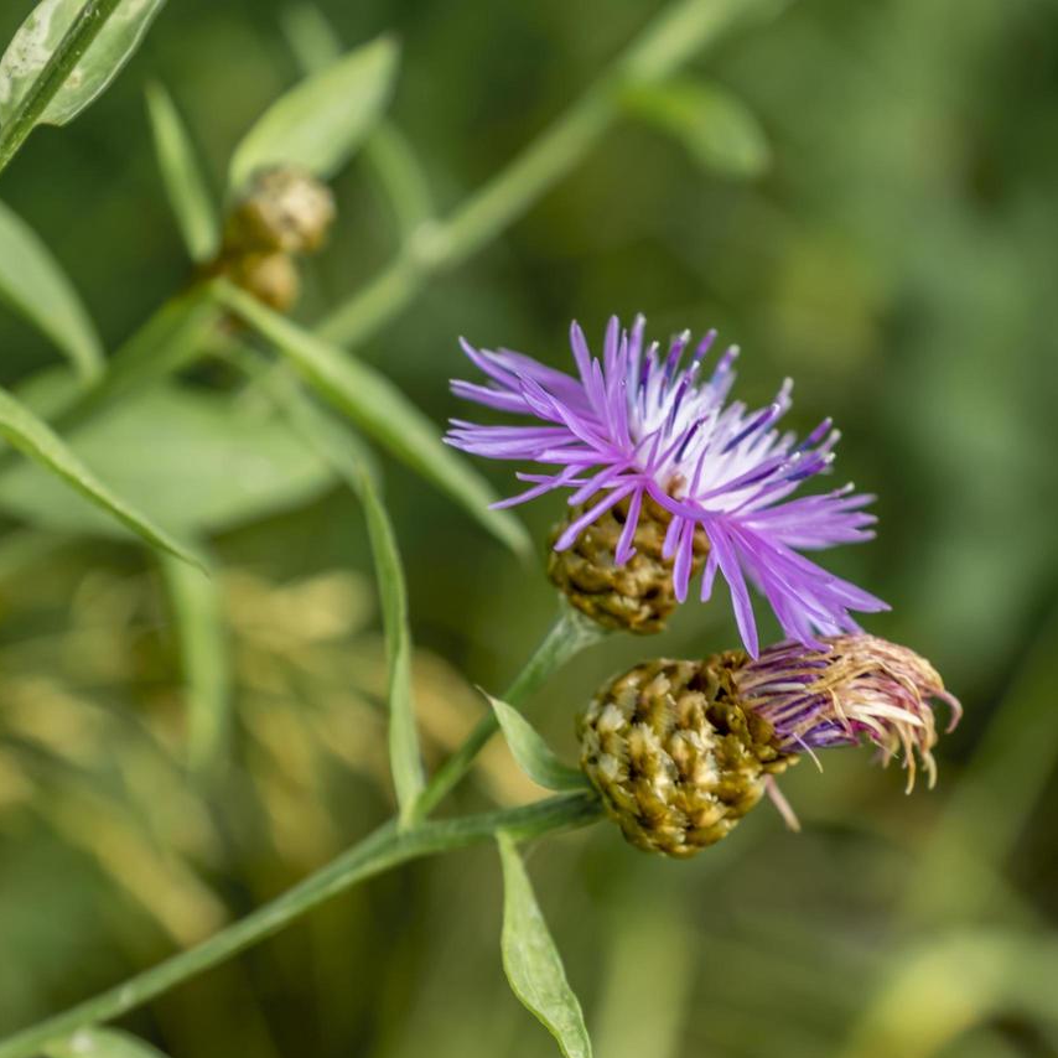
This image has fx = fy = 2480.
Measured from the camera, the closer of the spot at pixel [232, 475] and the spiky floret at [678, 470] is the spiky floret at [678, 470].
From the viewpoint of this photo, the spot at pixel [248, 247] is 17.7 cm away.
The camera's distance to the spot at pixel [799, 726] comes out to 16.3 cm.
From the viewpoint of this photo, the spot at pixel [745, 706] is 16.5 cm away.
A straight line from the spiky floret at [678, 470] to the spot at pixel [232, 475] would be 4.5 cm long.
